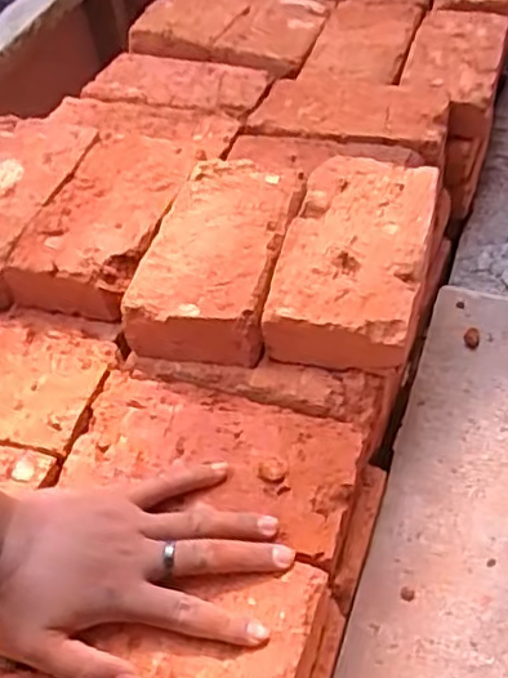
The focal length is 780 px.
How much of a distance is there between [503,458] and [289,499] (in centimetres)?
19.5

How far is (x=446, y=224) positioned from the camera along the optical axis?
896 millimetres

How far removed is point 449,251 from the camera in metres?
0.90

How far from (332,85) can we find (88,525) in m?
0.54

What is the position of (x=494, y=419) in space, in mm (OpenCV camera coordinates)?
(199, 67, 626)

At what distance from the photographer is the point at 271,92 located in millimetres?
809

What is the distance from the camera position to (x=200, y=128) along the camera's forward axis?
0.78 m

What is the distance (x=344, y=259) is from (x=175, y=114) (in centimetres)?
31.4

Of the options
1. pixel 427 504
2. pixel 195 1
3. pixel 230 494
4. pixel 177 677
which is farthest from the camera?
pixel 195 1

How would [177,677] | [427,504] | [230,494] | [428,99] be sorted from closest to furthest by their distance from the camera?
[177,677], [230,494], [427,504], [428,99]

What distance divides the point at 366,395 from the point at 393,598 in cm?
14.5

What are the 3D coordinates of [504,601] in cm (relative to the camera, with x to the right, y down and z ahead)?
(17.6, 18.4, 52.8)

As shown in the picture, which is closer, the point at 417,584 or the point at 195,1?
the point at 417,584

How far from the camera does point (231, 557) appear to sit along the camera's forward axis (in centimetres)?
47.1

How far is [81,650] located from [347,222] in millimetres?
353

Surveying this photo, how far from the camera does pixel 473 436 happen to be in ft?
2.03

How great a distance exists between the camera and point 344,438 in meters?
0.54

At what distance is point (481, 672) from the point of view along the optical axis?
1.641 ft

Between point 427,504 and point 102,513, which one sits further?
point 427,504

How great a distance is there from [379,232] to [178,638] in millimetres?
323

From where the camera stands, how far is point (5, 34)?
3.760 ft

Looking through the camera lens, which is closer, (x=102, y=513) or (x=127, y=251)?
(x=102, y=513)

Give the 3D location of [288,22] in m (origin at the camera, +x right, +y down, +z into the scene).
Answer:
(0.042, -0.372, 0.914)
